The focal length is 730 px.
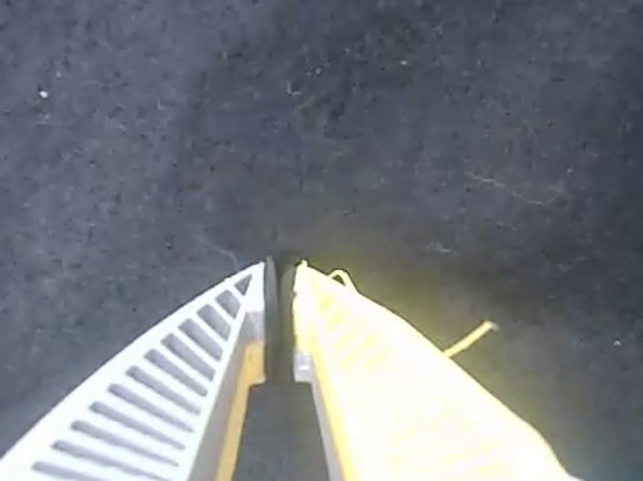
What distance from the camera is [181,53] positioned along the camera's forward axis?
0.112 metres

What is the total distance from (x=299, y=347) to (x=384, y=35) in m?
0.050

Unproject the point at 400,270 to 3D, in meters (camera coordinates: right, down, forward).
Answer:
(0.013, 0.005, 0.118)

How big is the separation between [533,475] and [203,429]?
0.038 metres

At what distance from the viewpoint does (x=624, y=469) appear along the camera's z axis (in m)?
0.122

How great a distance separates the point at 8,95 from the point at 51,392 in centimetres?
5.0

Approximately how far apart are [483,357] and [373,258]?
24 millimetres

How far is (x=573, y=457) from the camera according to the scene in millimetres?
123

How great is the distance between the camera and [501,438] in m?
0.084

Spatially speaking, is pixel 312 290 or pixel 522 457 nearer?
pixel 522 457

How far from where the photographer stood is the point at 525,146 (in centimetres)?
11.1

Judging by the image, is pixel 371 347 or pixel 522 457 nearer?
pixel 522 457

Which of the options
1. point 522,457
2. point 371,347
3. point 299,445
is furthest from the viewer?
point 299,445

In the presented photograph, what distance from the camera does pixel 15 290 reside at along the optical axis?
0.409ft

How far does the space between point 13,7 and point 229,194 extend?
44mm

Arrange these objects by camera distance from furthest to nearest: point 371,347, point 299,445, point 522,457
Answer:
point 299,445
point 371,347
point 522,457

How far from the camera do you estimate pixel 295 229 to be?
0.118 meters

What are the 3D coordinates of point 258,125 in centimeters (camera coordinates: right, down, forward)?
(-1.0, -1.8, 11.4)

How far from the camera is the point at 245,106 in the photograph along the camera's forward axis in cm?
11.3

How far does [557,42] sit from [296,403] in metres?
0.072

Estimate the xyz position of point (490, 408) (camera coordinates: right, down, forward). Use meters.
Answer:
(0.020, 0.020, 0.089)

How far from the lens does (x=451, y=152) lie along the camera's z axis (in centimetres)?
11.3
